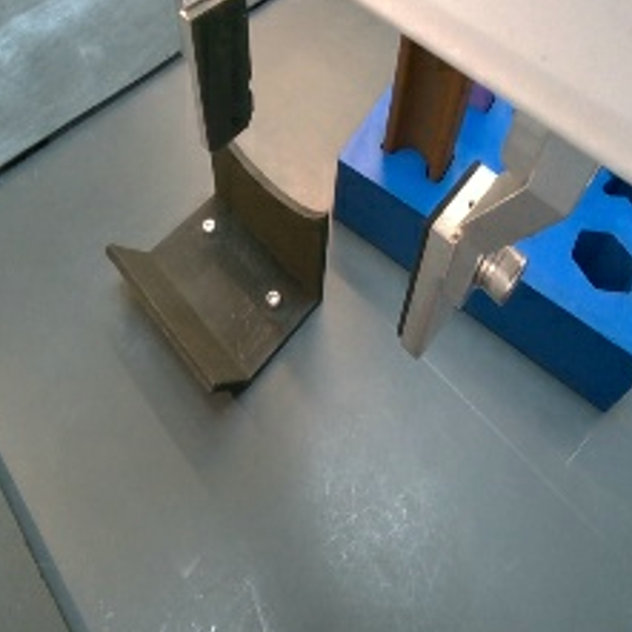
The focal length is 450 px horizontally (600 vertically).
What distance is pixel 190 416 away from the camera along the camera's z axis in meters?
0.302

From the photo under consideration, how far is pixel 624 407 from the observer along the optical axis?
322 millimetres

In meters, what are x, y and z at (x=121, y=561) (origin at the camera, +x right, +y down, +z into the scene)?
(-0.116, 0.110, 0.262)

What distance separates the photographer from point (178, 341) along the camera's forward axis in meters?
0.284

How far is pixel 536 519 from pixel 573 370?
83mm

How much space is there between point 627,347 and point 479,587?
14.3 centimetres

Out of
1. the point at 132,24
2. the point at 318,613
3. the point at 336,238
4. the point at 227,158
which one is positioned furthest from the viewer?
the point at 132,24

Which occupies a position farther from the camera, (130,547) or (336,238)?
(336,238)

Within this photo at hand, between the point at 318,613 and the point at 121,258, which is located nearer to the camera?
the point at 318,613

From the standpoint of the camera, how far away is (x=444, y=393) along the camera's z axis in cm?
31.9

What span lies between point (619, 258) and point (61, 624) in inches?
15.51

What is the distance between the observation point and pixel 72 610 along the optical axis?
9.84 inches

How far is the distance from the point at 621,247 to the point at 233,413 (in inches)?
11.16

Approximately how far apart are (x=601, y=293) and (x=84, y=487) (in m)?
0.348

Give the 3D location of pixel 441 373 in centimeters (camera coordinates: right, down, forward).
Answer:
(9.0, 3.1, 32.6)

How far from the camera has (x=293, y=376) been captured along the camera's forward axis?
31.9cm

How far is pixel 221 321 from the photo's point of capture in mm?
325

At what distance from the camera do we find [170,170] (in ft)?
1.300

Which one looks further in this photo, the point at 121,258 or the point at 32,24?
the point at 32,24

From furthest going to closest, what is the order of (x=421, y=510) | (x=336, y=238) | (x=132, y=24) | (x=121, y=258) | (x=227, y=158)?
(x=132, y=24) > (x=336, y=238) > (x=227, y=158) > (x=121, y=258) > (x=421, y=510)

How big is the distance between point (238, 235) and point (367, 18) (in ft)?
0.935

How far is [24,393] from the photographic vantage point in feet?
0.989

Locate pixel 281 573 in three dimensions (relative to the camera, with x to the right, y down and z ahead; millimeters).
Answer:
(-21, 114, 266)
